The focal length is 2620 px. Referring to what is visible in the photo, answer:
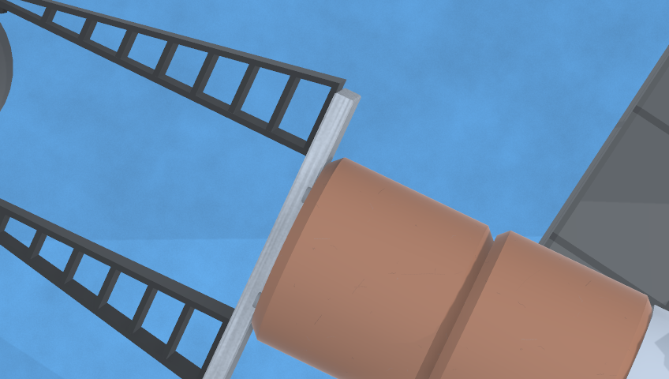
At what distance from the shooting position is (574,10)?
74.17 inches

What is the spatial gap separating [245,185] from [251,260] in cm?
5.5

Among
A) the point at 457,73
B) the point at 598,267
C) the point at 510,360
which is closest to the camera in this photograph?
the point at 510,360

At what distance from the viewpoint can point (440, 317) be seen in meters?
0.739

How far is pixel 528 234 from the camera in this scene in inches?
74.26

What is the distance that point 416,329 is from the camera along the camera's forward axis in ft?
2.428

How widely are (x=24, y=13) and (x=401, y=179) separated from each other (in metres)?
1.125

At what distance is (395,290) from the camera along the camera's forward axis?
740mm

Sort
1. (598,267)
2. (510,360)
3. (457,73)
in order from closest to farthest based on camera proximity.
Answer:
(510,360), (598,267), (457,73)

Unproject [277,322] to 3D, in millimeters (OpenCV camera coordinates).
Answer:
(-16, 38, 751)

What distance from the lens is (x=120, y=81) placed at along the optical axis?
1885 mm

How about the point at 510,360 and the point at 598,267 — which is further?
the point at 598,267

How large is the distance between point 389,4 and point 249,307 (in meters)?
1.134

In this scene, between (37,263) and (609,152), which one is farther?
(609,152)

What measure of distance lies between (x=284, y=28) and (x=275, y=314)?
3.757 feet

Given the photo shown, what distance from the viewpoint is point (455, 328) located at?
2.426 ft

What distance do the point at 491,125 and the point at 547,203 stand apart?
6.9 centimetres

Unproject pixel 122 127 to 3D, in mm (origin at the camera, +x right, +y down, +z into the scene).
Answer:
(-152, -44, 1885)

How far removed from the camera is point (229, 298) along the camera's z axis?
6.190 feet

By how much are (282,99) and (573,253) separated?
211 mm

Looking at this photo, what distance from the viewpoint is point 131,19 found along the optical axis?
1.884m

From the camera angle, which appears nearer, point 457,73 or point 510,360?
point 510,360

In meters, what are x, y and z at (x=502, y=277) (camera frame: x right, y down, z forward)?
(0.047, 0.025, 0.742)
